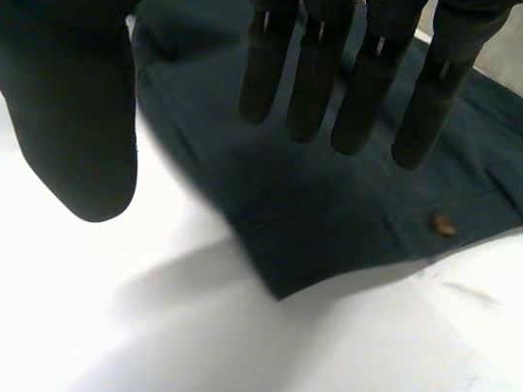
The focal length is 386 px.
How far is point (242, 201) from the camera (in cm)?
23.9
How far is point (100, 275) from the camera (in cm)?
19.4
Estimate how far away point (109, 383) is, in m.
0.17
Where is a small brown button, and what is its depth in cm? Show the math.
Pixel: (440, 225)
Edges: (431, 220), (456, 231)
Apparent span = sqrt((456 - 431)**2 + (231 - 220)**2) = 27 px
True span ~ 2.0 cm
Depth = focal length * true span / apparent span = 386 * 2.0 / 27 = 28.6 cm
